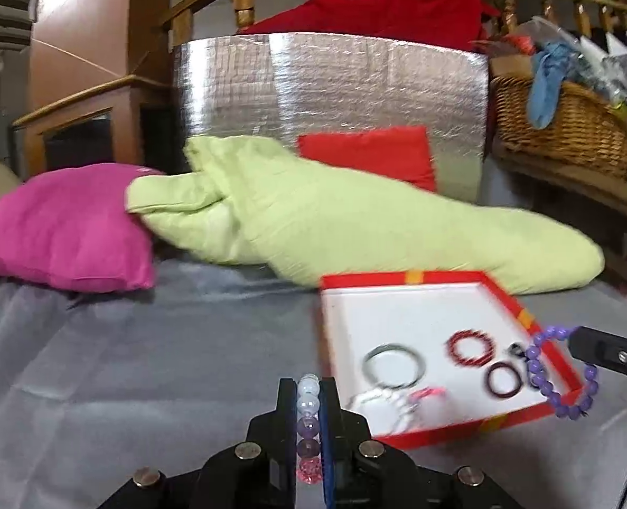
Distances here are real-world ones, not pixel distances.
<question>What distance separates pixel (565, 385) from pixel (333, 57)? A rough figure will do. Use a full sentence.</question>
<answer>Taking depth into account, pixel (565, 385) and pixel (333, 57) are 1.00 metres apart.</answer>
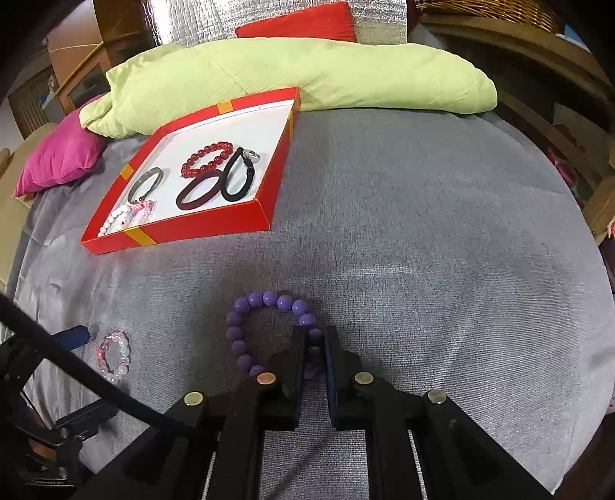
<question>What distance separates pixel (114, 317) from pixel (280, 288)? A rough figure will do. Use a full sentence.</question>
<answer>Taking depth into account, pixel (114, 317) and pixel (280, 288) are 0.16 metres apart.</answer>
